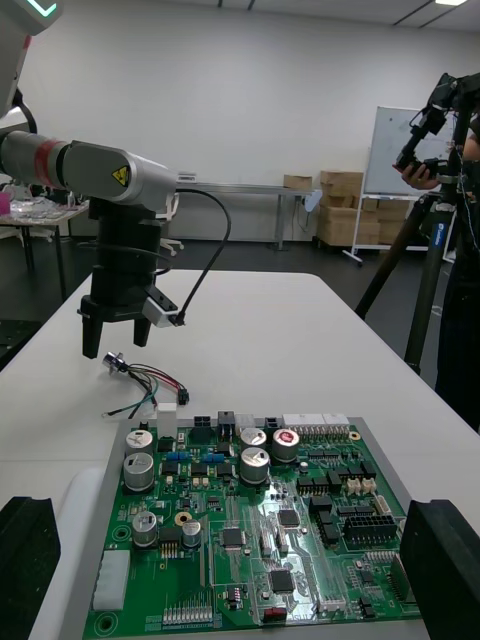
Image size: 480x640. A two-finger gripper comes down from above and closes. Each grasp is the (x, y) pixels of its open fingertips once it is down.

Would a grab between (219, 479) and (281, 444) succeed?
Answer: No

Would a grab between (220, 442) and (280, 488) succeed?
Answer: Yes

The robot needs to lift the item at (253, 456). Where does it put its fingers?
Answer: [[240, 429], [263, 499]]

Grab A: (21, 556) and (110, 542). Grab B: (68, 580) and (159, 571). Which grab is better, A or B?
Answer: B

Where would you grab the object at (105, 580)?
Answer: [[76, 583], [151, 583]]

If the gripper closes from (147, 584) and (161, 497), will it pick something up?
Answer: Yes

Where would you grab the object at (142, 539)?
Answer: [[144, 592], [174, 494]]

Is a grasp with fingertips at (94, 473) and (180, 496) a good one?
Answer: Yes

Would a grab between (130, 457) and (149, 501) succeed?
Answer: No

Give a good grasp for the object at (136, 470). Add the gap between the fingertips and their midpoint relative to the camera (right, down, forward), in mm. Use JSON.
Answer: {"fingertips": [[105, 483], [171, 473]], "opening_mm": 39, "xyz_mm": [-58, 97, 240]}

